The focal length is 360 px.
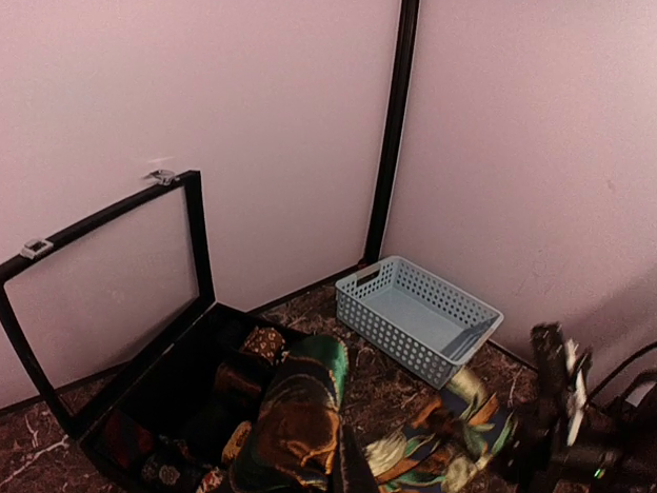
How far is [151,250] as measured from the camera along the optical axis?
504 mm

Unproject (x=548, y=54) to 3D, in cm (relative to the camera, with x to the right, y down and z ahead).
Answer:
(41.3, -35.9, 52.5)

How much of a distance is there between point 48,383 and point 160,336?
21.2cm

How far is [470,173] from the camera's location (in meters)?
0.734

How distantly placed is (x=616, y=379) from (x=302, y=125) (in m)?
0.836

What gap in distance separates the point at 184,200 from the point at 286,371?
1.597 feet

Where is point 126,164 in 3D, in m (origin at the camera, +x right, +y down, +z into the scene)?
(-0.282, -0.115, 0.444)

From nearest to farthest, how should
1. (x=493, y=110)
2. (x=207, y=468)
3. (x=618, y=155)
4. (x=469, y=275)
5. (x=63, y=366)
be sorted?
(x=207, y=468) < (x=63, y=366) < (x=618, y=155) < (x=493, y=110) < (x=469, y=275)

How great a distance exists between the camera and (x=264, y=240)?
0.701 metres

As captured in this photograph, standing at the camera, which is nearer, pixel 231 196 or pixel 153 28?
pixel 153 28

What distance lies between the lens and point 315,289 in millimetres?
831

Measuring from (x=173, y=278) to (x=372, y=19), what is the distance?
636 mm

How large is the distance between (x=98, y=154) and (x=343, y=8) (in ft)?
1.659

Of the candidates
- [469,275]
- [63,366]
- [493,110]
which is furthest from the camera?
[469,275]

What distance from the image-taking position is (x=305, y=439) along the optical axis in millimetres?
75

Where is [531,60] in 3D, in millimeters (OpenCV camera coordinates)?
(390, -355, 555)

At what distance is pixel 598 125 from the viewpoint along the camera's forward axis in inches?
19.65

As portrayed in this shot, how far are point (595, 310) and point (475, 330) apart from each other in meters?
0.266

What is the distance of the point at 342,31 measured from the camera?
612 millimetres

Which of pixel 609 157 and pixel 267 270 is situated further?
pixel 267 270

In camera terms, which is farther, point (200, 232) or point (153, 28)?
point (200, 232)

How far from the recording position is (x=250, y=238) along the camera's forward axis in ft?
2.212

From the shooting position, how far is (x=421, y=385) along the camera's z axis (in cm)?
59.9
